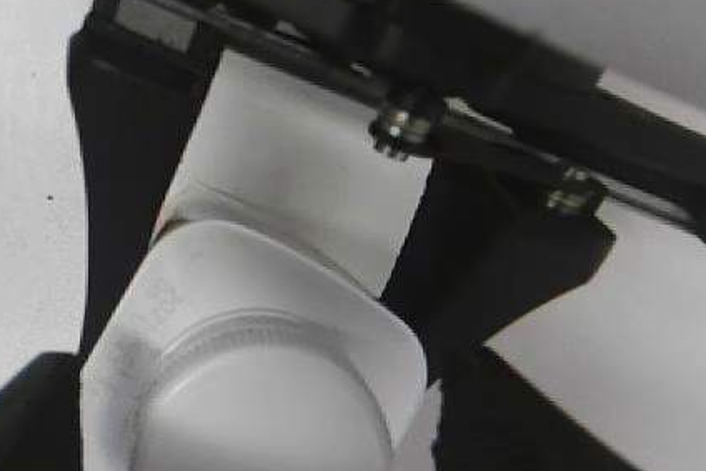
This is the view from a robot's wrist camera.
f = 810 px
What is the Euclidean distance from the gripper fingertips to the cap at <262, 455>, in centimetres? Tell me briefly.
About 1.4cm straight-line.

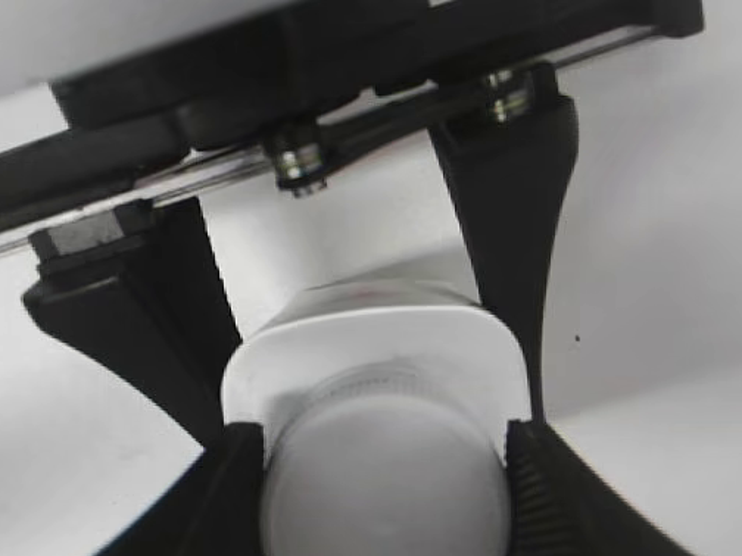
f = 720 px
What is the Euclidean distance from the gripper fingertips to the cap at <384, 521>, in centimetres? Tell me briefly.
About 2.3cm straight-line.

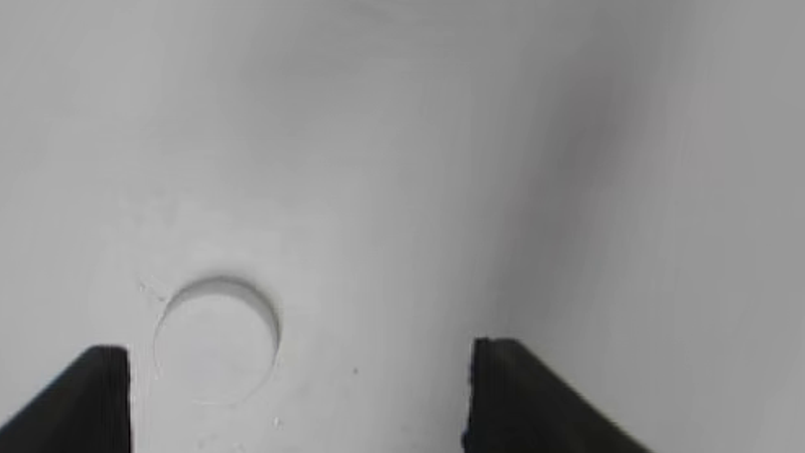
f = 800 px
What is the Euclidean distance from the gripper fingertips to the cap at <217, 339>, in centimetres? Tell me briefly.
About 14.0cm straight-line.

